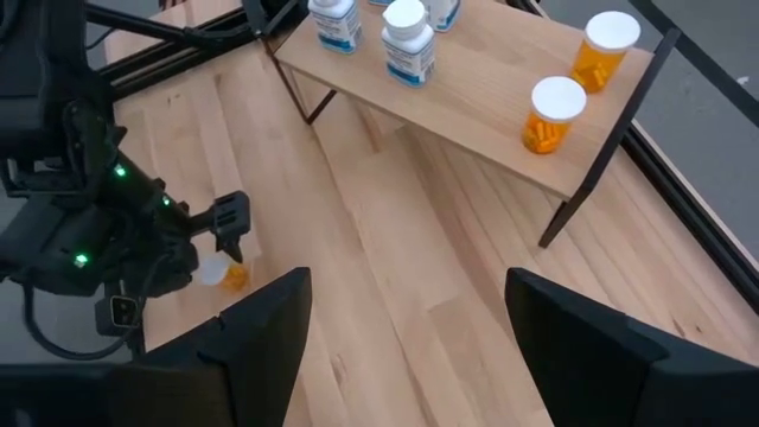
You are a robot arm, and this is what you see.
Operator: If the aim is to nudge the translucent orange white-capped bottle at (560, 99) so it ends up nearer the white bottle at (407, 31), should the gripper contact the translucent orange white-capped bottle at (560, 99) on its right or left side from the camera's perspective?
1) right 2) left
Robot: 1)
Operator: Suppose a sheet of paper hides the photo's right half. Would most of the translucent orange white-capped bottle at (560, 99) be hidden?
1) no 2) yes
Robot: 2)
